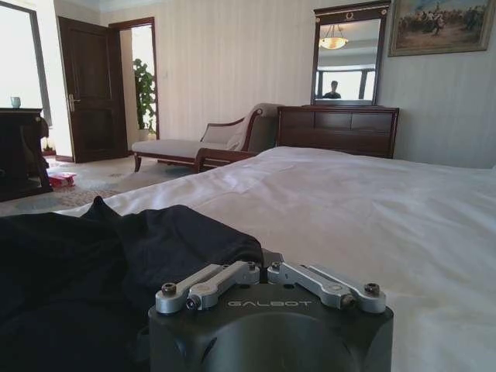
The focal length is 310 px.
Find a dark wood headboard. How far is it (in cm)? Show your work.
Pixel: (352, 129)
Edge pixels: (279, 121), (395, 133)
Apparent size = √((395 - 279)² + (133 - 121)²) = 117 px
Actual size ≈ 112.7 cm
Depth = focal length · actual size / apparent size = 310 · 112.7 / 117 = 298.6 cm
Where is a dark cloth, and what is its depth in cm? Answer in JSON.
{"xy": [81, 278], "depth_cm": 34.7}
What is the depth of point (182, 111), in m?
4.37
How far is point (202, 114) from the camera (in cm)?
422.2
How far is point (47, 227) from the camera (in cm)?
36.3
